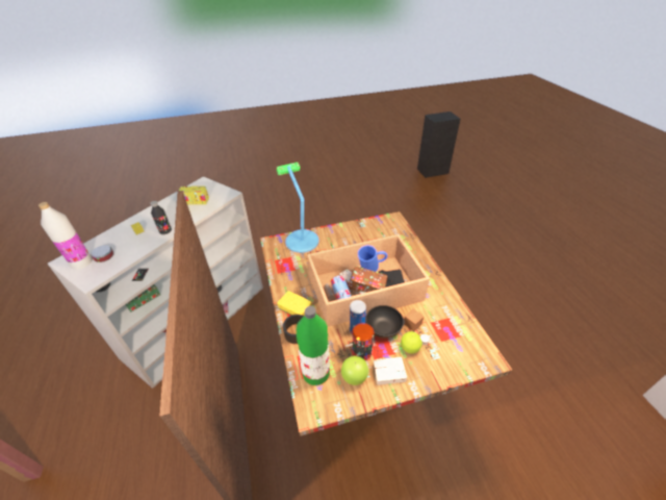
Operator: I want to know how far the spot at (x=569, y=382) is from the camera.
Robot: Roughly 6.4 ft
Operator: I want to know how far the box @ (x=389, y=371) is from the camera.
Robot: Roughly 3.7 ft
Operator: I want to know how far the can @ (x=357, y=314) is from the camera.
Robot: Roughly 3.8 ft
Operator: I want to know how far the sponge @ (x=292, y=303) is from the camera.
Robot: Roughly 4.4 ft
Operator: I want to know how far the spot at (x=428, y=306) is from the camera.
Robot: Roughly 4.4 ft
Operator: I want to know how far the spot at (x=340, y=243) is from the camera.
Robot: Roughly 5.3 ft
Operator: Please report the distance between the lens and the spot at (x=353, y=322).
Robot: Roughly 4.0 ft
